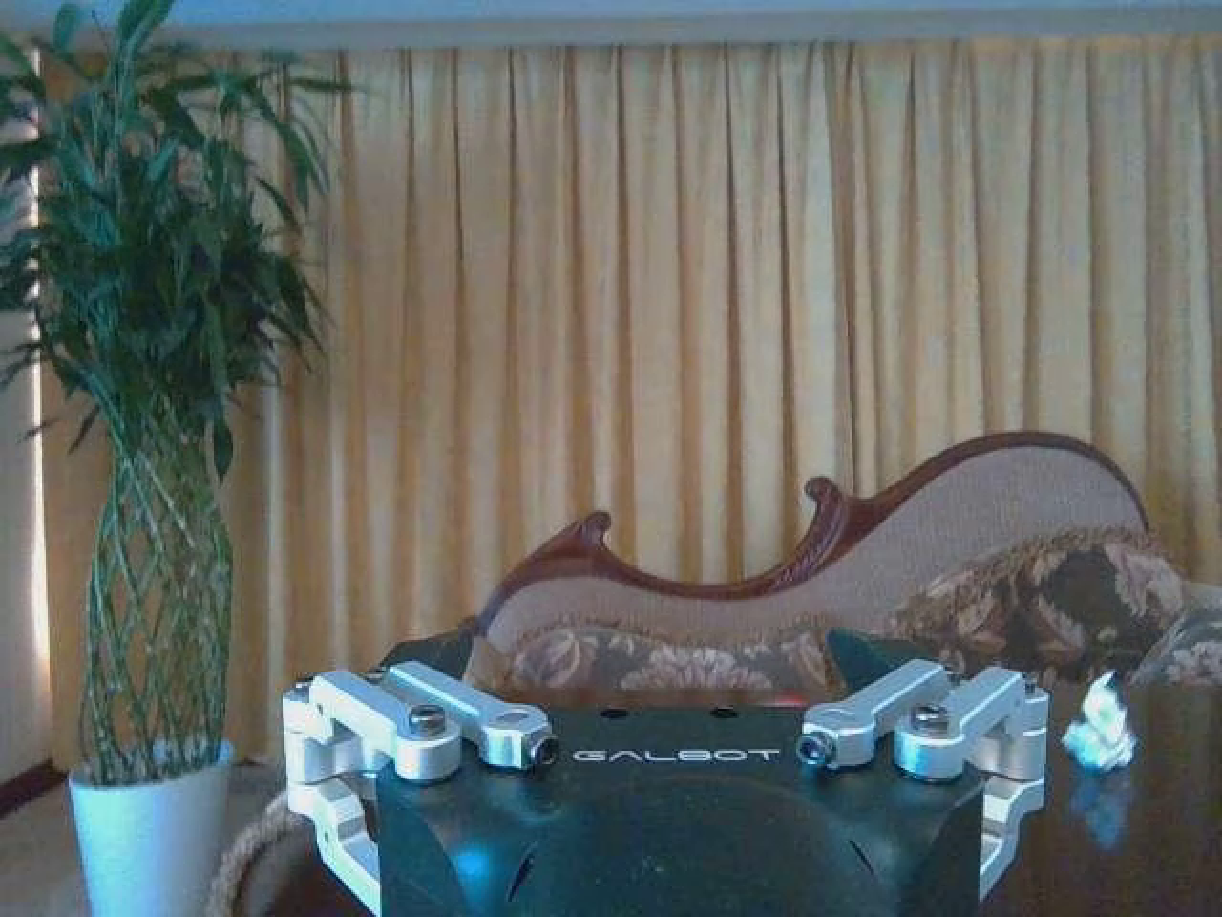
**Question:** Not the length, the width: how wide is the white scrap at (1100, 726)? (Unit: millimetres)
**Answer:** roughly 42 millimetres

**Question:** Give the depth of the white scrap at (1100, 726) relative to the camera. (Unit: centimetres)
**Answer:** roughly 50.2 centimetres

